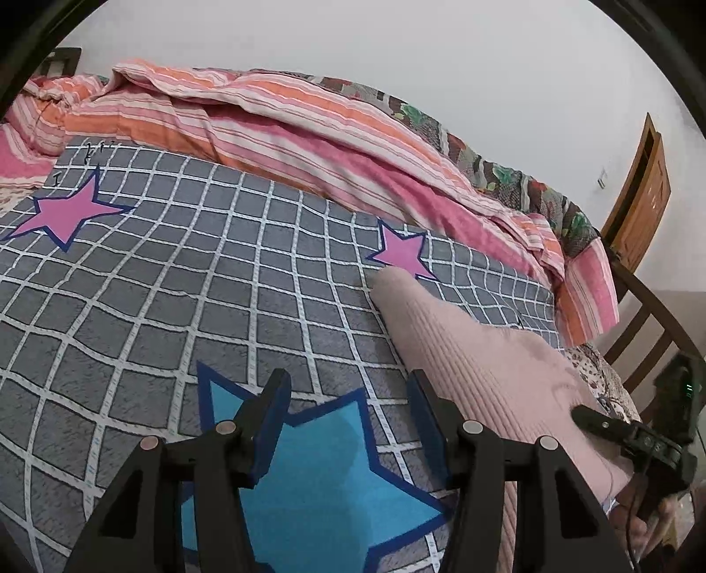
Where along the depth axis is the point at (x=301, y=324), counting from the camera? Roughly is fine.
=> About 0.22 m
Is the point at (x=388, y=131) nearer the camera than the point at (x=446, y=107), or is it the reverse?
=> The point at (x=388, y=131)
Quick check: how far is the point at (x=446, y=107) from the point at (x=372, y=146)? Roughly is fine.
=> About 0.35 m
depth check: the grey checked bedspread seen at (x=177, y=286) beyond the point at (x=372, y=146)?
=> No
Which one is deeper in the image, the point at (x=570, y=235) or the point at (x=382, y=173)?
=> The point at (x=570, y=235)
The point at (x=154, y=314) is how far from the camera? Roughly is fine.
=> About 0.15 m
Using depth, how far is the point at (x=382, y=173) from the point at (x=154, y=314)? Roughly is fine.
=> About 0.36 m
